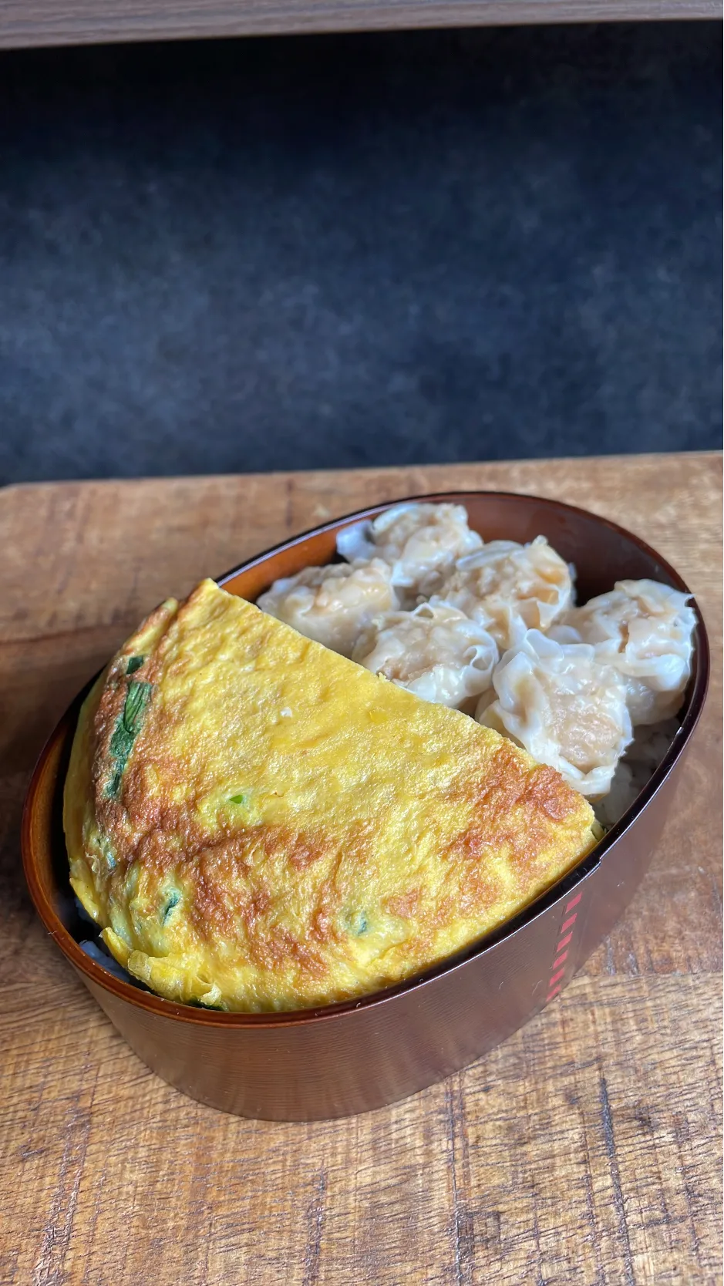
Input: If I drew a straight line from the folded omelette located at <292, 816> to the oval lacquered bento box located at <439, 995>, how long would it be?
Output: 5.3 cm
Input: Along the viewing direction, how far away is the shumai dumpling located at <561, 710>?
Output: 35.4 cm
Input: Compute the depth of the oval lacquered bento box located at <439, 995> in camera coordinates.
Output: 31.1 cm
